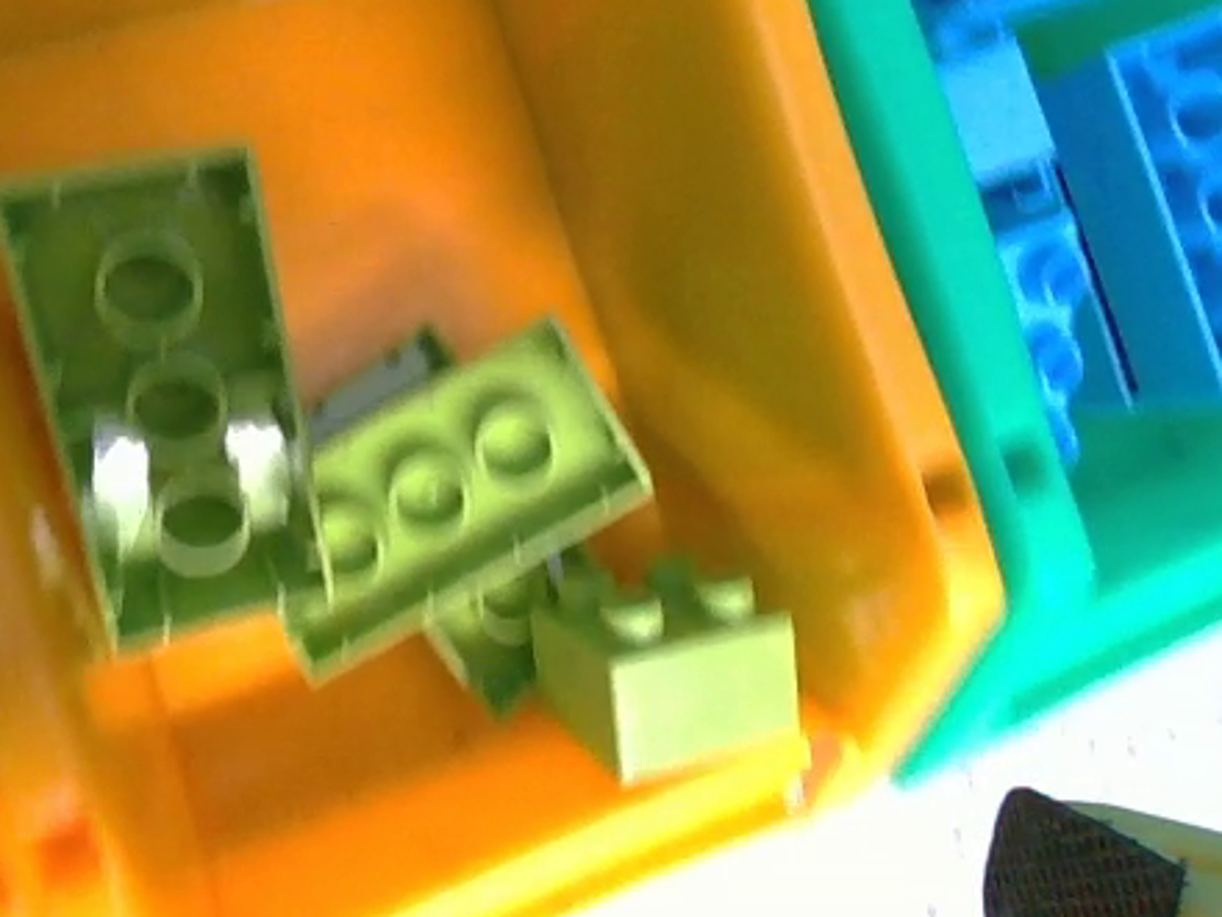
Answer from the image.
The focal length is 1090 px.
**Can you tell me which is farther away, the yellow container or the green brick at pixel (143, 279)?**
the yellow container

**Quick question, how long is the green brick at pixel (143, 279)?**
around 6 cm

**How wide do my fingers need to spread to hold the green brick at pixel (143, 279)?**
around 3 cm

